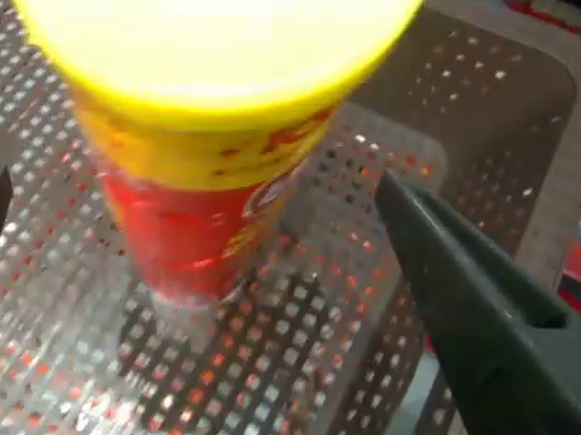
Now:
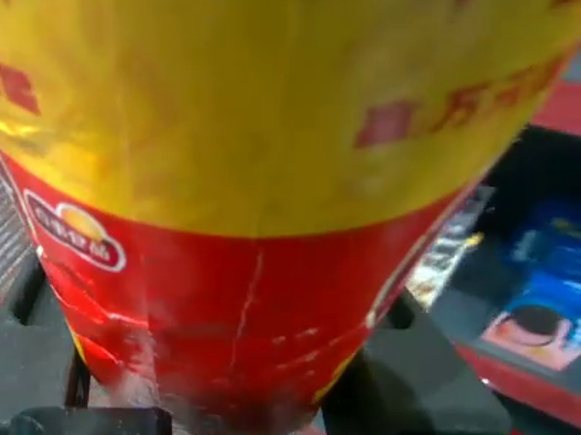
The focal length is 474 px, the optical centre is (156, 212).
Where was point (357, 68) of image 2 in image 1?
moved
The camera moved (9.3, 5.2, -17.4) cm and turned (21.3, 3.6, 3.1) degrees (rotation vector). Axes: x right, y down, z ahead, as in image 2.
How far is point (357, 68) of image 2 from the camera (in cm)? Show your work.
Match in image 1: it moved, so can't triangulate
Depth by eye: about 3.5 cm
